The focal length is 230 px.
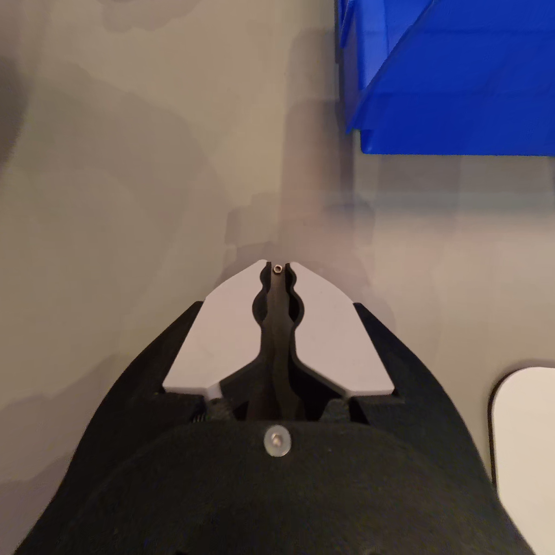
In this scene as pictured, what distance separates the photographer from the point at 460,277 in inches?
5.79

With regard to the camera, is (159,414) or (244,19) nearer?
(159,414)

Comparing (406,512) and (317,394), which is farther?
(317,394)

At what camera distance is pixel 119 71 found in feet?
0.567

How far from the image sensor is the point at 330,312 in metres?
0.091

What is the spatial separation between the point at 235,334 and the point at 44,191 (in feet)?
0.588

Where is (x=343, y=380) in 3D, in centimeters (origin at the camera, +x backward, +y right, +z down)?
(-6.6, 1.9, 2.9)

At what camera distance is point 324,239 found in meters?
0.152

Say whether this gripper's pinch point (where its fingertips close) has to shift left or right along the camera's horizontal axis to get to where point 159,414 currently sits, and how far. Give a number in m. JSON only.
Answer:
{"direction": "left", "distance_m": 0.029}

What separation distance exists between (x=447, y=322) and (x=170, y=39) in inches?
11.09

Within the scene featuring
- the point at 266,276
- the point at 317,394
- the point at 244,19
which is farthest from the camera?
the point at 244,19

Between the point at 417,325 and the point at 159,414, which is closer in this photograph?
the point at 159,414

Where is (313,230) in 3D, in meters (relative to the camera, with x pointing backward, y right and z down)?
(-0.153, 0.024, -0.031)

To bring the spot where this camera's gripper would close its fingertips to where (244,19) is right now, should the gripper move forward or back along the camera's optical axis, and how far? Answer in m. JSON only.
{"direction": "forward", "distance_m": 0.036}

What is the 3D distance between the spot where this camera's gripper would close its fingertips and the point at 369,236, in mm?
63

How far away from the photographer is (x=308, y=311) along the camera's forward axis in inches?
3.57

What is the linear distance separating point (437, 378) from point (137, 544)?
0.155 metres

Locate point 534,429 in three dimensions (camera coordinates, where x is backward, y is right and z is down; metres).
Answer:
(-0.129, 0.142, 0.084)

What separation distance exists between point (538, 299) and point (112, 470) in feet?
0.723

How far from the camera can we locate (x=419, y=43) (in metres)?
0.086

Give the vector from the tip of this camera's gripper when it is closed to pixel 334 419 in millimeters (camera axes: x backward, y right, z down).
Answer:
(88, 14, 42)

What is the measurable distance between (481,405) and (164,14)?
350 mm

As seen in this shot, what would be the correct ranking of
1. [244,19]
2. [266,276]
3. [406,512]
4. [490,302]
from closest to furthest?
[406,512], [266,276], [490,302], [244,19]

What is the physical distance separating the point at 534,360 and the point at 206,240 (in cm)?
21.3

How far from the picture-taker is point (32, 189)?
15.7 cm

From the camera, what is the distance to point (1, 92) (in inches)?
6.66

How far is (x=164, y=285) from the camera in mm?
147
